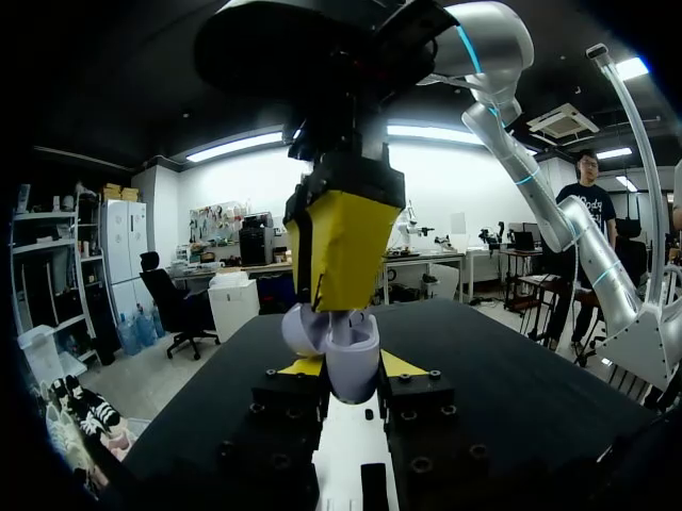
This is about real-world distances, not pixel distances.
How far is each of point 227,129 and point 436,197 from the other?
320.1cm

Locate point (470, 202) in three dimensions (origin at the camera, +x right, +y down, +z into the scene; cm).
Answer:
(176.6, -101.7, 307.8)

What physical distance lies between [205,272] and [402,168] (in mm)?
3048

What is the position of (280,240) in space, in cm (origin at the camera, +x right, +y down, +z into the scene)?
(-101.9, -37.7, 288.6)

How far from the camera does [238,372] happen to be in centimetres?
35.5

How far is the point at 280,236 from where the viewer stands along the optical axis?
2.89 m

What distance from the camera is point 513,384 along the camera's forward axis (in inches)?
9.90

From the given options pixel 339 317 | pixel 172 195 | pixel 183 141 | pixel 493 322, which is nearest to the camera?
pixel 339 317

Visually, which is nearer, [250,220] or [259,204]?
[250,220]

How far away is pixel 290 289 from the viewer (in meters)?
2.68

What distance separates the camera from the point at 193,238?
2934 millimetres

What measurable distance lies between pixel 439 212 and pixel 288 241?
7.149 ft

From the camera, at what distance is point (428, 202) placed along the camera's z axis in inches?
120.25

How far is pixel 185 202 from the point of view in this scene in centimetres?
288.6

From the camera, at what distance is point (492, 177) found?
3067 mm

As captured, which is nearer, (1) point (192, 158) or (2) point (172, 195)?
(1) point (192, 158)

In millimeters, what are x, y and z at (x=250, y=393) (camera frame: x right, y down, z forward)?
(-172, 204, 296)

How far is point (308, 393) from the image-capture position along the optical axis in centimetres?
7.3

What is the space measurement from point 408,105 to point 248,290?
3.15 metres

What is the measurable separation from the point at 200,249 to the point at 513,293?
4.75 meters

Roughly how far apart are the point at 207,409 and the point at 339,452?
0.22 metres

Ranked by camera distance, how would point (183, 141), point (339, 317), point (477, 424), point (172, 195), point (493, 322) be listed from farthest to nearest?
1. point (172, 195)
2. point (183, 141)
3. point (493, 322)
4. point (477, 424)
5. point (339, 317)
